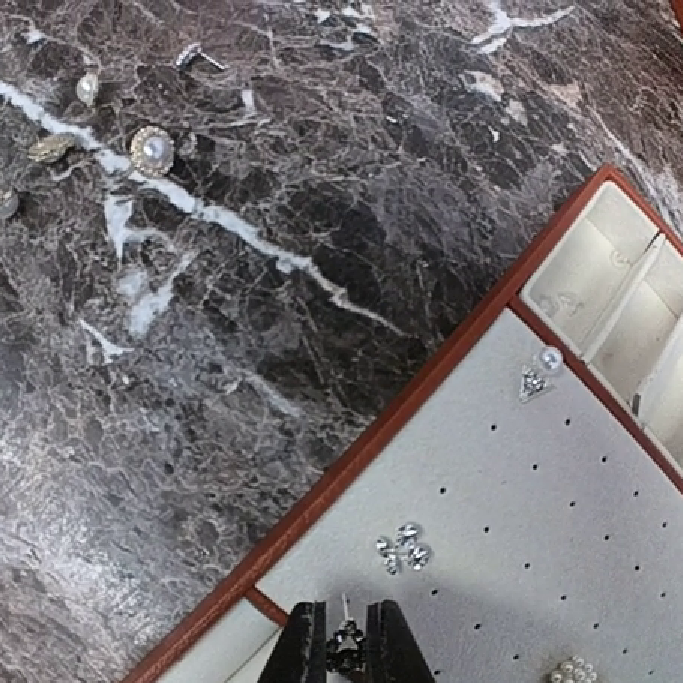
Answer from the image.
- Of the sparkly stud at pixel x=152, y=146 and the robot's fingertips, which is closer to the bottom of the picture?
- the robot's fingertips
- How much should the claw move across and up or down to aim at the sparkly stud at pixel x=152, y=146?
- left 55 mm and up 86 mm
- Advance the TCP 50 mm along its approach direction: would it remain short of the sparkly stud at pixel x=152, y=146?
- yes
